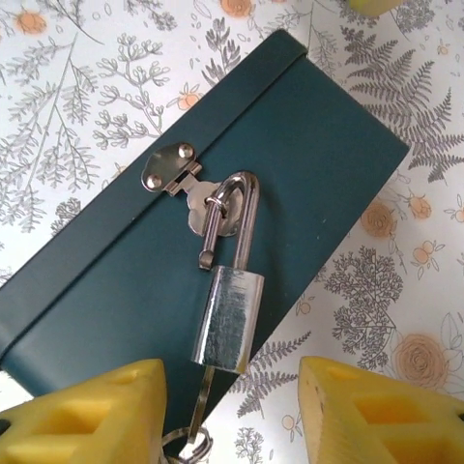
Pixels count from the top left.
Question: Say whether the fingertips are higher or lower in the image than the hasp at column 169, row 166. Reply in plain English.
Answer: The fingertips are lower in the image.

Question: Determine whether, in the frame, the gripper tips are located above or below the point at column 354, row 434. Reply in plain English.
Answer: The gripper tips appear above the point at column 354, row 434 in the frame.

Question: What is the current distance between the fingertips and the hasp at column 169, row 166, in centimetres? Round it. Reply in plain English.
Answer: I estimate 7 centimeters.

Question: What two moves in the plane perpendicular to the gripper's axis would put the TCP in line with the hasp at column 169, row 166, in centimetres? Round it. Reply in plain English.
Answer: The alignment correction needed for the hasp at column 169, row 166 in the gripper frame is 2 centimeters to the left and 4 centimeters up.

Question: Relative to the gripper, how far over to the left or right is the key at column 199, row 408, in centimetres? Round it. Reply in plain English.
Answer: Approximately 1 centimeter to the left.

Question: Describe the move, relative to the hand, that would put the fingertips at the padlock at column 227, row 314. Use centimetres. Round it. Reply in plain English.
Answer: It needs 0 centimeters to the left, 1 centimeter up and 2 centimeters forward.

